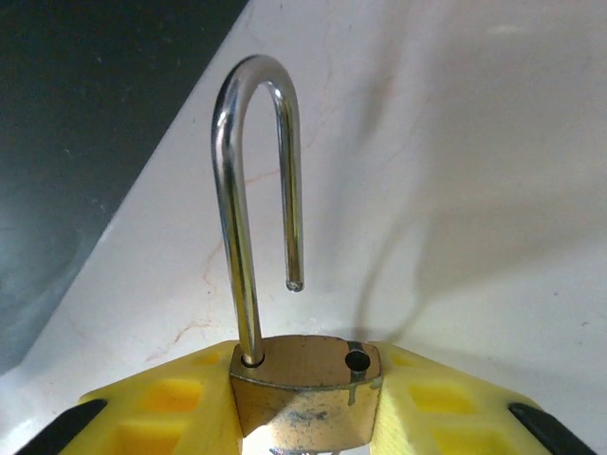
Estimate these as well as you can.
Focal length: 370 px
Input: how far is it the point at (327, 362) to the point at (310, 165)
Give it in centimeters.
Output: 4.6 cm
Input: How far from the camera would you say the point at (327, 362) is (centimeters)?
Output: 7.6 cm
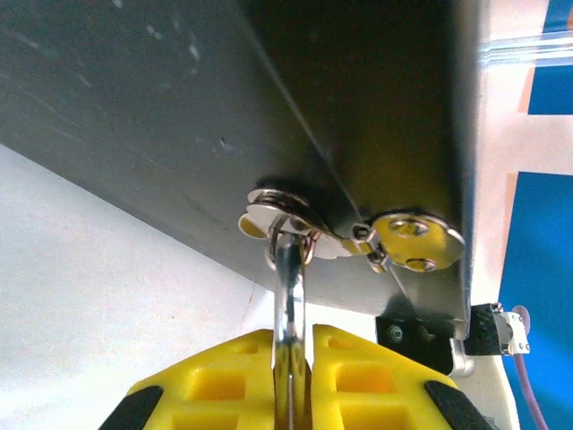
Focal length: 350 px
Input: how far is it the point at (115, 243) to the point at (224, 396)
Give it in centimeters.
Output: 6.5 cm
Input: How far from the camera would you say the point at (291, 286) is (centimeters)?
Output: 6.5 cm
